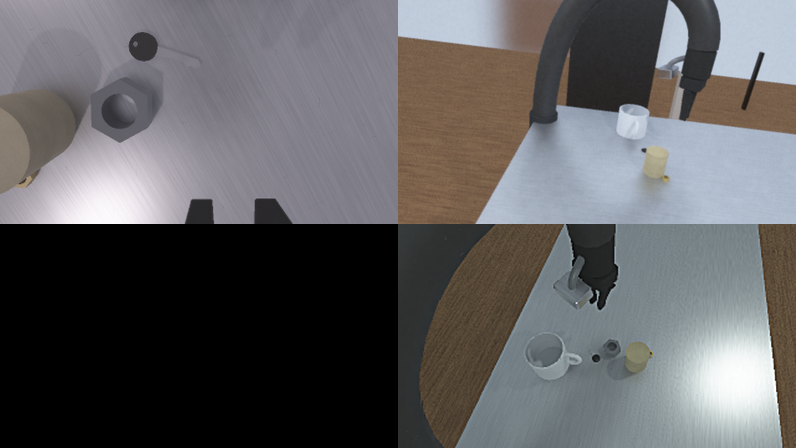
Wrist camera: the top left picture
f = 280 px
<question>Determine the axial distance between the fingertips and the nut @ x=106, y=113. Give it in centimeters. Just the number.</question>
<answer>9.5</answer>
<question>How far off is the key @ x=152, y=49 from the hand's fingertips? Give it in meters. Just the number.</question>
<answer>0.134</answer>
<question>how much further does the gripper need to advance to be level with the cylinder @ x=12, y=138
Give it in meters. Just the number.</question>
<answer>0.048</answer>
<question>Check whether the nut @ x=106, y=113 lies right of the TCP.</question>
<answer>no</answer>
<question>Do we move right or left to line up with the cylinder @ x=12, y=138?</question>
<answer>left</answer>
